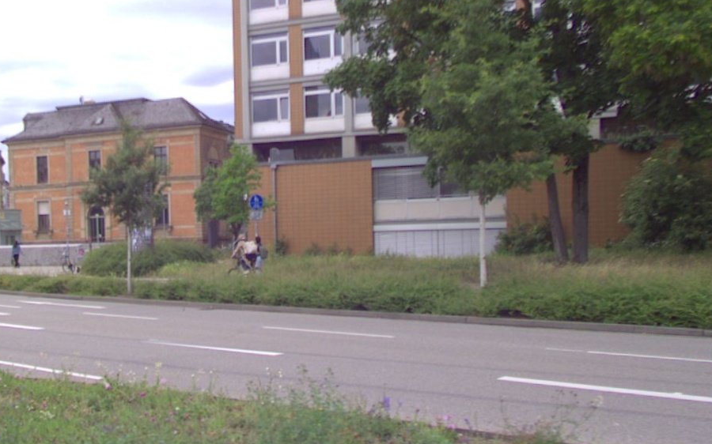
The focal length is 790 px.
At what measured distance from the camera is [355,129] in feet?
165

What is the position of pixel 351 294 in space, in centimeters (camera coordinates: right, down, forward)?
(-15, 159, 1806)

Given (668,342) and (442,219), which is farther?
(442,219)

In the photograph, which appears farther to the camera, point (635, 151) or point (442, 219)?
point (442, 219)

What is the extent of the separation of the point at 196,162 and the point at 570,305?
53.1 m

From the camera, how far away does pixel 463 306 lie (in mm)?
16563

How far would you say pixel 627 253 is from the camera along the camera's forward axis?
1110 inches

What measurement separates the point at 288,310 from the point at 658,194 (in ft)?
59.8

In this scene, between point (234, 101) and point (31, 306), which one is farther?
point (234, 101)

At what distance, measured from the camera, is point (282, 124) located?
51361mm

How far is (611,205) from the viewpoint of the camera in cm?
3453

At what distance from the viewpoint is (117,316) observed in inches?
757

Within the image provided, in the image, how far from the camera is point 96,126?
67.4 metres

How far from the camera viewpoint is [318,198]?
3790 centimetres

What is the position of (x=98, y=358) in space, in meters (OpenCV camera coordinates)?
(-3.73, 1.92, 10.97)

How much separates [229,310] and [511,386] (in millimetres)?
11661

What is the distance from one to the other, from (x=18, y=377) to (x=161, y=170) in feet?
45.9

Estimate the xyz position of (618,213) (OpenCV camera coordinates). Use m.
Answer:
(10.27, -0.30, 34.40)

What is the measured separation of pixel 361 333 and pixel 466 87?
5.31m

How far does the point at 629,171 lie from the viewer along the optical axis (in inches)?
1353

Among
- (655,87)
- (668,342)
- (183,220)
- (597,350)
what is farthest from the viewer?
(183,220)

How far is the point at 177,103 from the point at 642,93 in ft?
181

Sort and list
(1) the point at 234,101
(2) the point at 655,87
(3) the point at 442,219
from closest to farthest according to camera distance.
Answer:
1. (2) the point at 655,87
2. (3) the point at 442,219
3. (1) the point at 234,101
